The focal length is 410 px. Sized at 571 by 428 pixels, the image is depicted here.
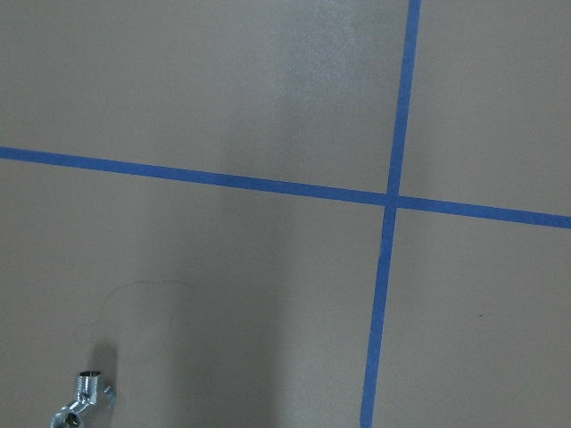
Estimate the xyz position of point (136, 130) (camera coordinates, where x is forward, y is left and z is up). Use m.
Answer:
(0.355, 0.128, 0.071)

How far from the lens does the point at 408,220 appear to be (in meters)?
0.35

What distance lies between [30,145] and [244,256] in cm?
20.9

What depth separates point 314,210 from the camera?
348 millimetres

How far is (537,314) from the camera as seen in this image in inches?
13.33

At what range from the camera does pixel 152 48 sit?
0.36 m

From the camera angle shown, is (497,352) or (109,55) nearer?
(497,352)

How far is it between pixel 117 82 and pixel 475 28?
31.4 cm

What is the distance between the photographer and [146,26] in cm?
36.0

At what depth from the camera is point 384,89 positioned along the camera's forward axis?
1.156 feet

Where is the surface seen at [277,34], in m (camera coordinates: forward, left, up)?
(0.357, 0.007, 0.155)

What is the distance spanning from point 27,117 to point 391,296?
1.146 ft

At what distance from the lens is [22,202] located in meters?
0.35

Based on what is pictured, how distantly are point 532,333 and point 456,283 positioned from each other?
2.89 inches

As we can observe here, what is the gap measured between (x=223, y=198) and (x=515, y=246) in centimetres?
24.8

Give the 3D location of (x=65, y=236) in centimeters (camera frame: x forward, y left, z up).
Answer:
(35.2, 18.8, -2.1)

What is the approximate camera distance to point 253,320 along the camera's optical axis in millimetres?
344

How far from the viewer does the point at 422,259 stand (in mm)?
344

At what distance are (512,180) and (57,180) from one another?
387mm
